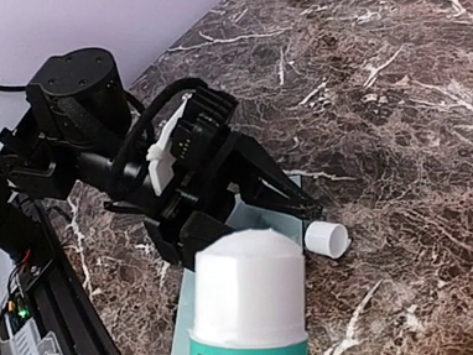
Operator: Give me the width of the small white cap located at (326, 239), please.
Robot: 0.9 inches.
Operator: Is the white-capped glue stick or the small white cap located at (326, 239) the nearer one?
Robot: The white-capped glue stick.
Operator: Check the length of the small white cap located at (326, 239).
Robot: 1.3 inches.
